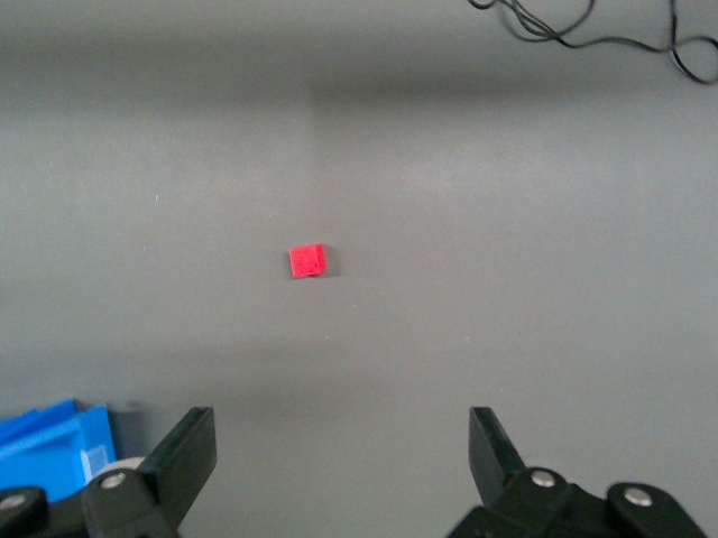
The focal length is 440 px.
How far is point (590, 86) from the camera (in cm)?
54.4
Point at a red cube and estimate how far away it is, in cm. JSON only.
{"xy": [307, 260], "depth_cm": 55.2}
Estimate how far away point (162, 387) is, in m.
0.608
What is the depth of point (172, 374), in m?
0.606
